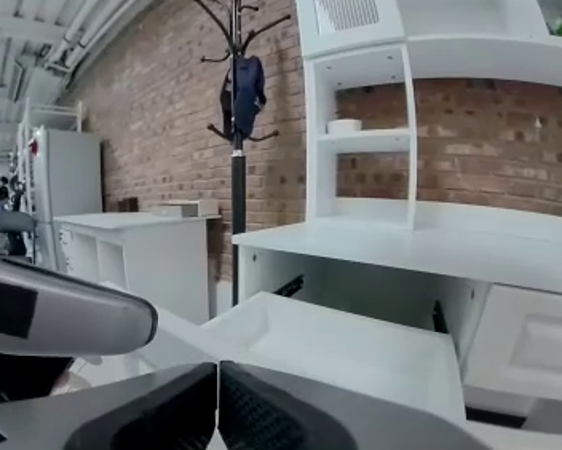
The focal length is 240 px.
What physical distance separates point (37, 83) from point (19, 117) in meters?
1.38

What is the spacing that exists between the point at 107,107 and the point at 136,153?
2.225 ft

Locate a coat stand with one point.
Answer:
(238, 200)

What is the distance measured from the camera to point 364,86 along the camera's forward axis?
0.92m

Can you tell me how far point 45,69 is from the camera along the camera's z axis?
1.58 meters

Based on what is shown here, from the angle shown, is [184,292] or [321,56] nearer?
[321,56]

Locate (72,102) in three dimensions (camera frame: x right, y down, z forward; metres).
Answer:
(-2.268, -1.489, 1.925)

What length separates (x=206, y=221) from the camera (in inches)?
51.32

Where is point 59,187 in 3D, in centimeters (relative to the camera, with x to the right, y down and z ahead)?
(-191.9, -37.9, 154.2)

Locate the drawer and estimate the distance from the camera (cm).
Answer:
(348, 348), 40.5 cm

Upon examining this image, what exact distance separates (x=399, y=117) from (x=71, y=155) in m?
2.47

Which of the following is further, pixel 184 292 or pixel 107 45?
pixel 107 45

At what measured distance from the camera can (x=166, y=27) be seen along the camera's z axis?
1.28 meters

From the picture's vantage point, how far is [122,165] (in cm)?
159.7

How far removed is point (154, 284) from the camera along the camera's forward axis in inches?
38.12

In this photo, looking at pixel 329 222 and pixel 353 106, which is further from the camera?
pixel 353 106

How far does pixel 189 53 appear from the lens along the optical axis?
1.24 metres

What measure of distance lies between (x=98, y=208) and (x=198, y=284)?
5.144 feet

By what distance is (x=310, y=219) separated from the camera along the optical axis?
0.82 m
